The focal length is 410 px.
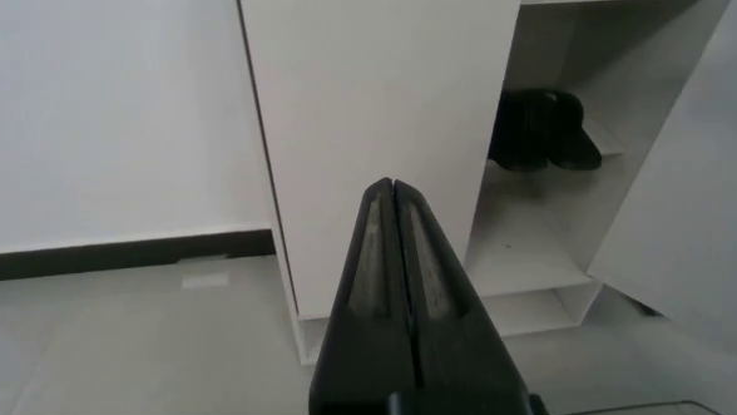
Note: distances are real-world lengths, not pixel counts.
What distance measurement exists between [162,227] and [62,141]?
0.716 ft

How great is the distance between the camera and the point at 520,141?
54.6 cm

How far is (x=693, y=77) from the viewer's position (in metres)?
0.45

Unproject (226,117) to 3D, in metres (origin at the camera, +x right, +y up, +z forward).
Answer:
(-0.227, 0.144, 0.647)

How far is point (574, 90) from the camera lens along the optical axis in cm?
65.4

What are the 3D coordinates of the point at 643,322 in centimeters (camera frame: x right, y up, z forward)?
(49.8, -20.9, 74.2)

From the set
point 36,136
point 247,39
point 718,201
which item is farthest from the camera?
point 36,136

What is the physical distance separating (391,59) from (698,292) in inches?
20.04

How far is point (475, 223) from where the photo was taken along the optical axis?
0.73 meters

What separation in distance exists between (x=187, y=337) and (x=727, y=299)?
795 millimetres

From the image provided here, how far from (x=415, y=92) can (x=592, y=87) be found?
0.37 meters

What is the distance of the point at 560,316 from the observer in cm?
71.5

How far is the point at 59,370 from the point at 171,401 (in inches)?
8.01

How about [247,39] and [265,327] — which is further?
[265,327]

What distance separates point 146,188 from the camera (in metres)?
0.70

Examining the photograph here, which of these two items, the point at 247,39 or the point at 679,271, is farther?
the point at 679,271

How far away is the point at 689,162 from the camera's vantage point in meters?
0.48

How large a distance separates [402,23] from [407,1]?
0.056 ft

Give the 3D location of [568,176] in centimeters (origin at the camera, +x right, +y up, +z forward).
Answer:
(33.2, 5.2, 68.4)

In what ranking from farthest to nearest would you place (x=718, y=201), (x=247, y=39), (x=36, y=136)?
(x=36, y=136) > (x=718, y=201) > (x=247, y=39)

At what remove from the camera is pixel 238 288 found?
2.553 ft

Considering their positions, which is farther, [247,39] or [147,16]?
[147,16]

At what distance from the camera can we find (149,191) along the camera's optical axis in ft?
2.33
